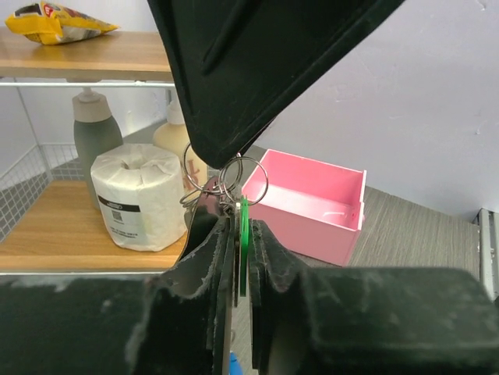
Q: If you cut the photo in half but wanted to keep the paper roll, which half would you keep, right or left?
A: Left
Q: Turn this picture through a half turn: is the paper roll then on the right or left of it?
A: Right
